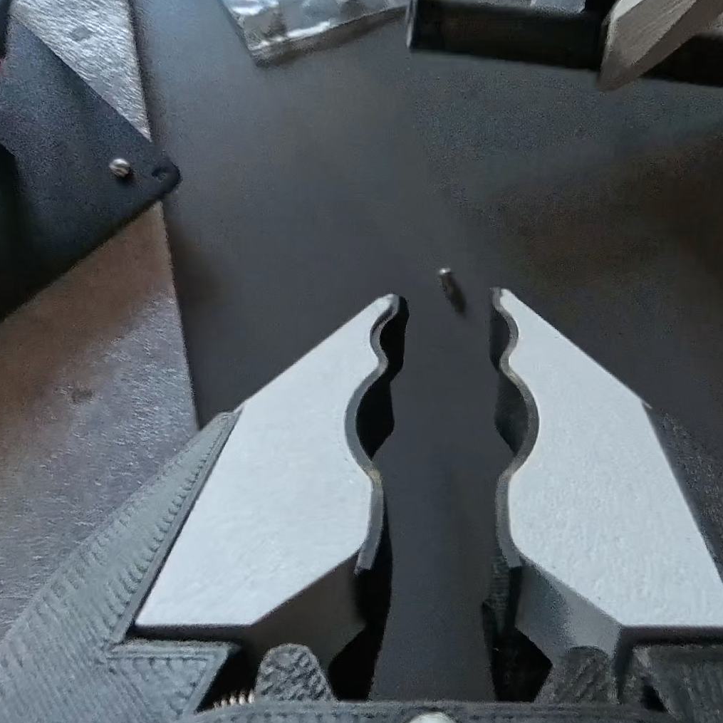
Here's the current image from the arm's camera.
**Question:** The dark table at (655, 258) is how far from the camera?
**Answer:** 17.1 cm

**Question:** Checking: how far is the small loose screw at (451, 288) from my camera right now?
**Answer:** 17.4 cm

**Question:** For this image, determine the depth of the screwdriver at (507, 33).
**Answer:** 16.0 cm

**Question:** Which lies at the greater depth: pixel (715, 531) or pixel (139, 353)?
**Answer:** pixel (139, 353)

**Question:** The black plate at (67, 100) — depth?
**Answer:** 18.8 cm

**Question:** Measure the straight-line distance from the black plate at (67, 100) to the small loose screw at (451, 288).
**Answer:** 12.9 cm

